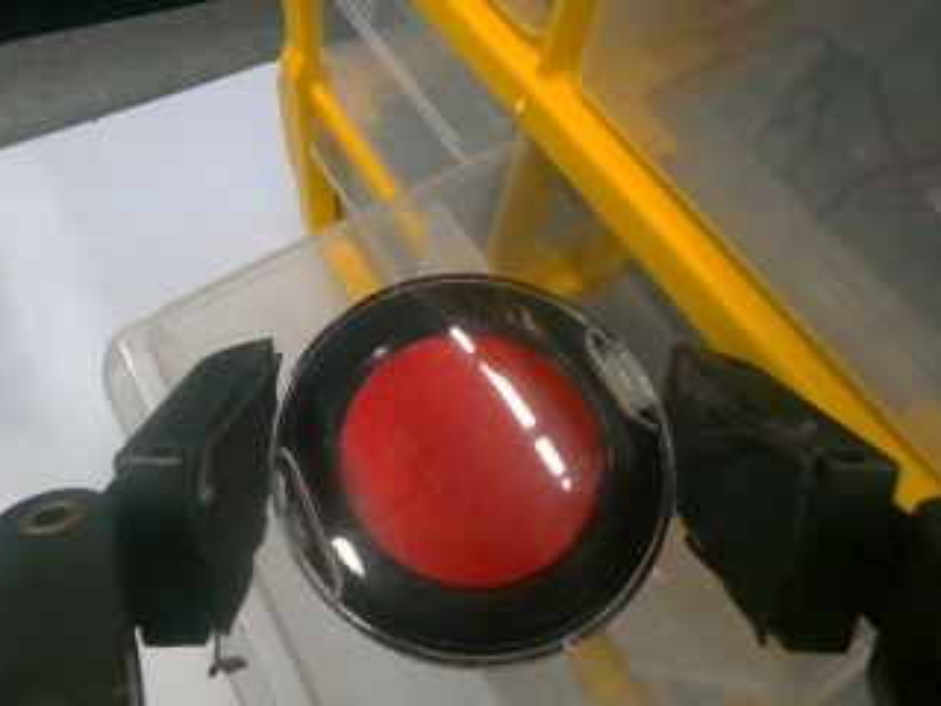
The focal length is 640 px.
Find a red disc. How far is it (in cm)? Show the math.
Position in the image: (469, 430)
Opposite edges: (377, 366), (560, 549)
Size in pixels = sqrt((560 - 377)^2 + (549 - 366)^2) = 259 px
Physical size: about 3.3 cm
Depth = focal length * physical size / size in pixels = 640 * 3.3 / 259 = 8.2 cm
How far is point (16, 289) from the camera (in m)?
0.349
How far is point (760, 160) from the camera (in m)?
0.105
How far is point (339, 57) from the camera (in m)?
0.233
